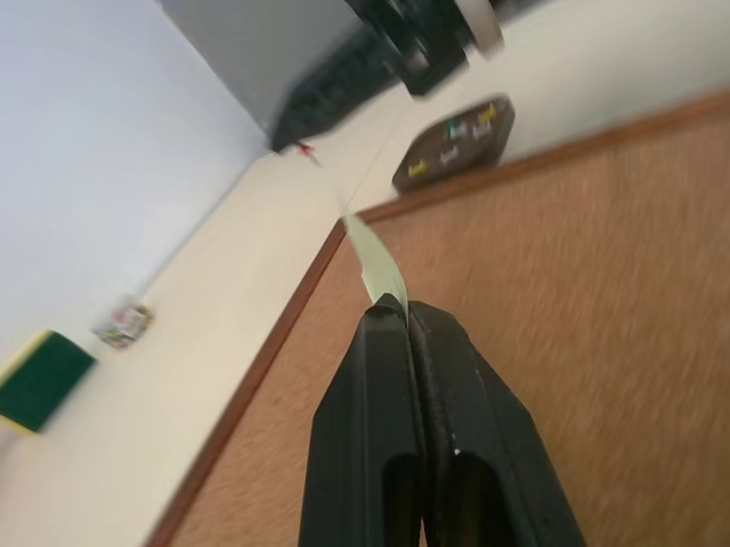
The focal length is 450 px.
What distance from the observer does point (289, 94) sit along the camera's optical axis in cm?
20.2

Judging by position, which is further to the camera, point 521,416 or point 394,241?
point 394,241

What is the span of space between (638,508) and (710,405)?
0.034 meters

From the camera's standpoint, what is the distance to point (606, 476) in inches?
4.66

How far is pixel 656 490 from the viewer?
11.0 cm

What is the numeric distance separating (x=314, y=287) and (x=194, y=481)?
0.132 meters

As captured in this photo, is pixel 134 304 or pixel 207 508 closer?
pixel 207 508

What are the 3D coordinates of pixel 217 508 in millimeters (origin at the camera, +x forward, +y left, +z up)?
(204, 68, -107)

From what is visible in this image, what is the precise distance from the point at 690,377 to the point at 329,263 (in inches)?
8.84

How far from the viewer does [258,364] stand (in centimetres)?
27.1

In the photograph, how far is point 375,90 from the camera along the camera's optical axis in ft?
0.637

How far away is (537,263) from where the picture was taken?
7.39 inches

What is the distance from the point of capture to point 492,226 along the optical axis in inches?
8.89

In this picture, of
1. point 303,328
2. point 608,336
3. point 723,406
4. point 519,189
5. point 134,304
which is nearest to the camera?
point 723,406

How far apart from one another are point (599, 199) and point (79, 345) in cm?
53.3

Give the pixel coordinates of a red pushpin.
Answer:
[302,150]

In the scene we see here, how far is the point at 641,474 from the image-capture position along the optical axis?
0.114 m

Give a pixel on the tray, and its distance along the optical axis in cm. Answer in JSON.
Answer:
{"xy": [454, 144], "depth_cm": 32.2}

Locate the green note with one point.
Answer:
(378,264)

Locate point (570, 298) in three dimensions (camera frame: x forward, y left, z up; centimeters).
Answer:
(16.5, -7.6, -0.8)
